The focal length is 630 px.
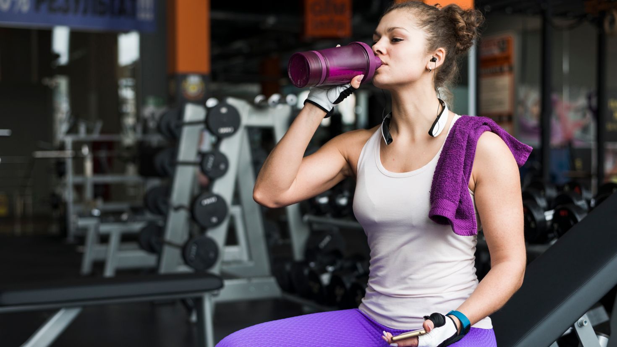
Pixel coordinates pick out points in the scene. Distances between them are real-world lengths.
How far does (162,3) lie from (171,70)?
0.80 meters

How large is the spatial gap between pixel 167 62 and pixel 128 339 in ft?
15.5

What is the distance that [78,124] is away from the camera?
7.95 m

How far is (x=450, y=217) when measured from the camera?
1.06 metres

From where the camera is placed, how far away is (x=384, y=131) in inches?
49.6

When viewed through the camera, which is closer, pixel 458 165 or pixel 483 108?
pixel 458 165

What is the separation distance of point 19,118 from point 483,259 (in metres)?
7.89

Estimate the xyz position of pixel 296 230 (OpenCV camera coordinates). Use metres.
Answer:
(-0.06, 0.30, 3.29)

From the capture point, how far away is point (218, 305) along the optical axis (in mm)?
3645

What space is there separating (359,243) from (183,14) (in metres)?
3.06

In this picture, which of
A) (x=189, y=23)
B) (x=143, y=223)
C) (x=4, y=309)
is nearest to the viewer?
(x=4, y=309)

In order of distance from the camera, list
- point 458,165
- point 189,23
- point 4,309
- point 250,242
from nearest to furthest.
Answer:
point 458,165 → point 4,309 → point 250,242 → point 189,23

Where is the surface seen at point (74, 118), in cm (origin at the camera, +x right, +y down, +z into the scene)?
(-258, -61, 698)

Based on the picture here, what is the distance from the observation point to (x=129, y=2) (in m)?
6.40

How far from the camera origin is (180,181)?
3.61 meters

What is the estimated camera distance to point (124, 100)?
25.4 ft

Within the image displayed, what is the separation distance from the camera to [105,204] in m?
5.93

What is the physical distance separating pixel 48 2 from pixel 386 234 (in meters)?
5.77

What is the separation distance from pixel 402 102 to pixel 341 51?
193 millimetres

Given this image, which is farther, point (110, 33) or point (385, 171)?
point (110, 33)

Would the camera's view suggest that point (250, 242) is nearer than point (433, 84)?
No

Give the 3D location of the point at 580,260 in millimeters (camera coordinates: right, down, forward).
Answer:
(599, 192, 1392)

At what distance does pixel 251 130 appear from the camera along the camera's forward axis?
3.56 metres
